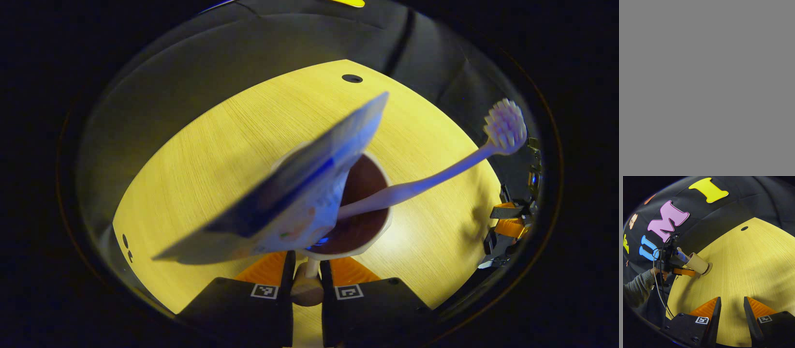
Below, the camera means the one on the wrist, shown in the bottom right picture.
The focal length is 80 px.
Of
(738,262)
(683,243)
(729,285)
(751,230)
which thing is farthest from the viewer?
(683,243)

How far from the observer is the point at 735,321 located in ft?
0.429

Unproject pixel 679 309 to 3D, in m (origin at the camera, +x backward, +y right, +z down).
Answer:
(-0.383, -0.208, 0.323)

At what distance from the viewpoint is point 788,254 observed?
127 mm

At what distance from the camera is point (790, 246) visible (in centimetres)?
13.0

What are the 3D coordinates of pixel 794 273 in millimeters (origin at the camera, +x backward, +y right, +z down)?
(-91, 183, 28)

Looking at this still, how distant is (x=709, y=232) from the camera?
1.967 feet

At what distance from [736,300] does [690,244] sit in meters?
0.636

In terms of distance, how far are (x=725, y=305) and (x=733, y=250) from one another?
262 mm

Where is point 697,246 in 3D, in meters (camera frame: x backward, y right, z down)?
(-0.710, -0.114, -0.158)

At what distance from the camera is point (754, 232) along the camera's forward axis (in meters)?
0.314

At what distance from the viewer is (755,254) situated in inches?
9.05

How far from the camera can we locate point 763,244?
0.736ft

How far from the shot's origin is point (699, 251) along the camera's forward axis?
2.485 feet

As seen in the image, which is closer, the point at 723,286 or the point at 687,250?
the point at 723,286

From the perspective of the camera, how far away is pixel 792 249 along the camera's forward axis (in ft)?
0.393

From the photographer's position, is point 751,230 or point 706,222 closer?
point 751,230

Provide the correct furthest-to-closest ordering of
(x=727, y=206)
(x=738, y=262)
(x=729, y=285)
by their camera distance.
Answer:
(x=727, y=206) → (x=738, y=262) → (x=729, y=285)

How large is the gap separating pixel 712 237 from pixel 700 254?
19.1 cm

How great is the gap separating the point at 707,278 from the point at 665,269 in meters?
0.206

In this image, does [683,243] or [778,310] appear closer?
[778,310]

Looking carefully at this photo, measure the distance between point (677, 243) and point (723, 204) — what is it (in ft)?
1.696

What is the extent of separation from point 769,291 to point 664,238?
783mm
